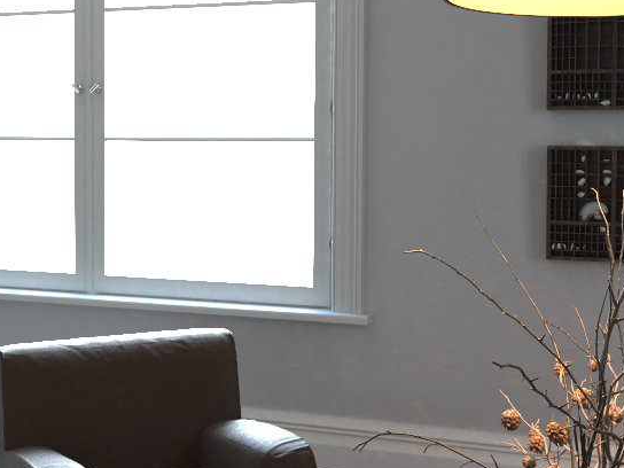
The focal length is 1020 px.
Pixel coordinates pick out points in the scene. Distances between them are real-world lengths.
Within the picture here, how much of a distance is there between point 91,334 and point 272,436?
1602 millimetres

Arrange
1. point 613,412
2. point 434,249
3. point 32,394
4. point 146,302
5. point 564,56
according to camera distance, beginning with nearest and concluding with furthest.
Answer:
point 613,412
point 32,394
point 564,56
point 434,249
point 146,302

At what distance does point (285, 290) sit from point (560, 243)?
113 cm

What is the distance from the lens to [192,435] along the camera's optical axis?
11.2 feet

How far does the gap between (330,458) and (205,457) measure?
845mm

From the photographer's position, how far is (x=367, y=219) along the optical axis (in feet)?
13.1

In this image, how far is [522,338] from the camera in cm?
381

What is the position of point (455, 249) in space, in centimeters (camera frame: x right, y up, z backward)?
(55, -6, -387)

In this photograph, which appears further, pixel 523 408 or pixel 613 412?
pixel 523 408

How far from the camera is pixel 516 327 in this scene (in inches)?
150

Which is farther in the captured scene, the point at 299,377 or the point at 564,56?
the point at 299,377

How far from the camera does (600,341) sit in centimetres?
372

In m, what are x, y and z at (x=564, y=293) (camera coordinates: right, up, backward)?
(0.93, -0.22, -3.75)

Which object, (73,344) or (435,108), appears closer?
(73,344)

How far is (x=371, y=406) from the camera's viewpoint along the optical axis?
4.04 meters

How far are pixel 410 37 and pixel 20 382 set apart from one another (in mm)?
1896

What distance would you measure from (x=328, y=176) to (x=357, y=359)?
29.0 inches

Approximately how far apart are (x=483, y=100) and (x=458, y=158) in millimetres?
239

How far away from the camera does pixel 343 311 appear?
4034 millimetres

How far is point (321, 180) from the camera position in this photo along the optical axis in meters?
4.08

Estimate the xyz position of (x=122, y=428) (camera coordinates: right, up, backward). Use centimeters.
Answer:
(-60, -62, -328)

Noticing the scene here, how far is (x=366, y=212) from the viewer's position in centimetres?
399

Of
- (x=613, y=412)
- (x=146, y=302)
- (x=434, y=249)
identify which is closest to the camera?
(x=613, y=412)
